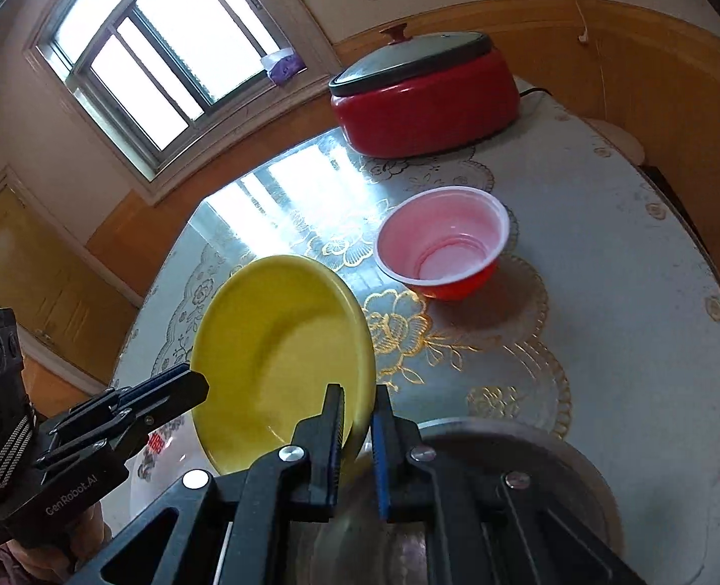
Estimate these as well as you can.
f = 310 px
- Compute the depth of the spot at (286, 172) in camera coordinates. Round it. Don't use digits.
- sixty-four centimetres
- Which is further into the scene, the spot at (318, 307) or the spot at (515, 240)?
- the spot at (515, 240)
- The spot at (135, 293): less than 500 centimetres from camera?
- yes
- dist the spot at (286, 172) to the spot at (313, 471)? Round it. Don't use digits.
- sixty-seven centimetres
- Depth-wise, the spot at (313, 471) or the spot at (226, 348): which comes first?
- the spot at (313, 471)
- If you measured straight from the spot at (226, 348) to the spot at (515, 240) with a ruler, what would you get? Round it. Don't use digits.
- twenty-six centimetres
- For this image, determine the depth of the spot at (337, 78). Round it. Don't use digits.
- forty-four centimetres
